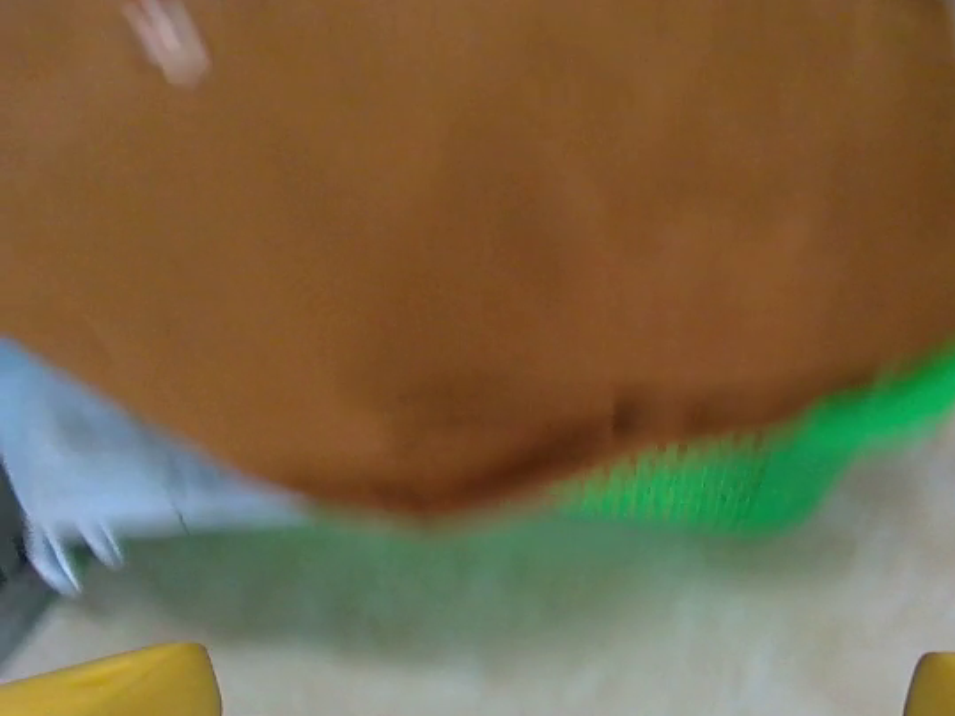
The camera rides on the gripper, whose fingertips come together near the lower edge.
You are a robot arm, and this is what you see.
**Give the two-axis move, ignoring depth, that centers the gripper on the trousers at (x=514, y=247).
[a] 13mm to the left / 33mm down
[b] 13mm to the left / 33mm up**
b

**How much more must the gripper move forward for its fingers to be level with the trousers at (x=514, y=247)?
[a] 123mm
[b] 210mm**
a

**After going 50mm forward, am I still short of the pale blue garment at (x=89, y=468)?
[a] No
[b] Yes**
b

**How far in front of the end effector tip, along its axis, is the basket at (x=789, y=468)?
[a] 296mm
[b] 145mm
[c] 207mm
[d] 423mm**
b

**Is the basket at (x=789, y=468) within 50mm of the gripper's line of approach?
[a] Yes
[b] No**
b

**The pale blue garment at (x=89, y=468) sideways from the fingers: how far?
[a] 141mm to the right
[b] 141mm to the left**
b

